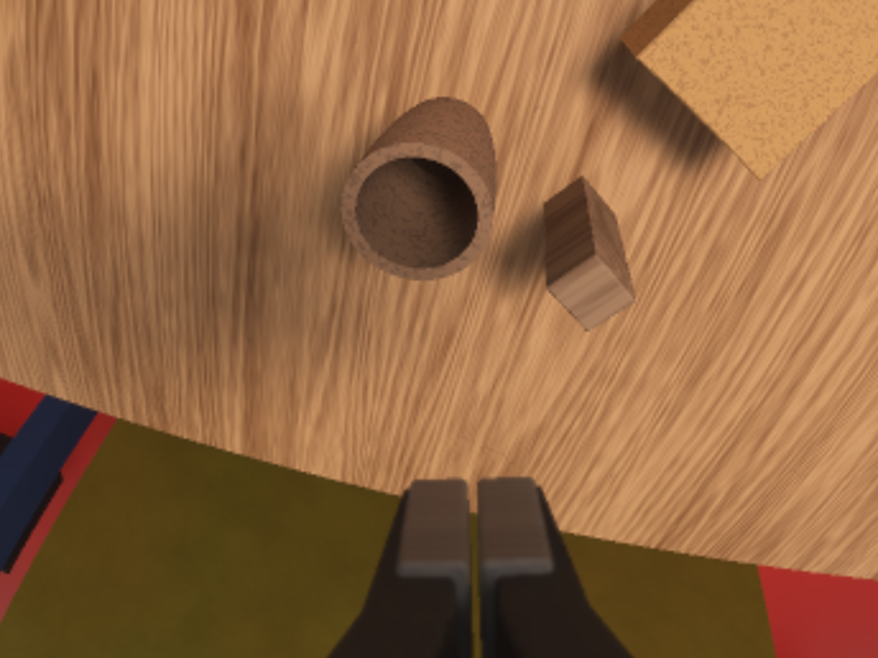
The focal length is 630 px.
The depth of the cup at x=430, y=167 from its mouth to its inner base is 74 millimetres.
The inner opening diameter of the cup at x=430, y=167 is 42 millimetres.
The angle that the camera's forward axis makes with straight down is 37°.
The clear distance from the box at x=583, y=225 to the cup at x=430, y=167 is 27 millimetres.
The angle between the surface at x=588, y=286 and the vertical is 90°.
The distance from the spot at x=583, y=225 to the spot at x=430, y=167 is 80 millimetres.
